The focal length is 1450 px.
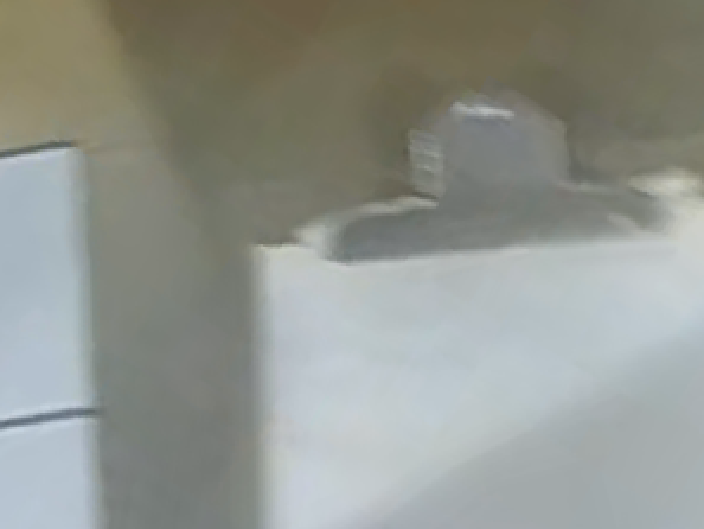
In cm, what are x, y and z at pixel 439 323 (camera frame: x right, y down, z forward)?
(3.7, 2.5, 61.0)

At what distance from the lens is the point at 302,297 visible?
0.61 metres

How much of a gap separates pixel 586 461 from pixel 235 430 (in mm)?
142

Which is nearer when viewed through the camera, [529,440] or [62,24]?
[529,440]

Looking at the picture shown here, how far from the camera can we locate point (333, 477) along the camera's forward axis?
590 mm

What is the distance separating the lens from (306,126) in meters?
0.65

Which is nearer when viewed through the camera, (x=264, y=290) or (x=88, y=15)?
(x=264, y=290)

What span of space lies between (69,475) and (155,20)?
0.22 meters

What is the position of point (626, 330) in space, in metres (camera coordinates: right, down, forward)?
(0.113, 0.027, 0.600)

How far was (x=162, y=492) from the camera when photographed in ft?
1.94

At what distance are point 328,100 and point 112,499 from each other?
19.8 centimetres

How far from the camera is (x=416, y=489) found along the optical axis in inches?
23.13

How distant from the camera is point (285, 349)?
0.61 metres

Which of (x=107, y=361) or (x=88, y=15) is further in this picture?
(x=88, y=15)

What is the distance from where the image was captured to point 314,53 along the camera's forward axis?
0.67m

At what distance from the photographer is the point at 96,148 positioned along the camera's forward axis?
0.66m

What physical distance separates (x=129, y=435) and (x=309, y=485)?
7.7 centimetres

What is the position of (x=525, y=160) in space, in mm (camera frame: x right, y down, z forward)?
(75, -45, 623)

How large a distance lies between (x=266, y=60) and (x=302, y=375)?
15.8 centimetres

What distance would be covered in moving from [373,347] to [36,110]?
0.660ft

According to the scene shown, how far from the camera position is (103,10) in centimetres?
69.3
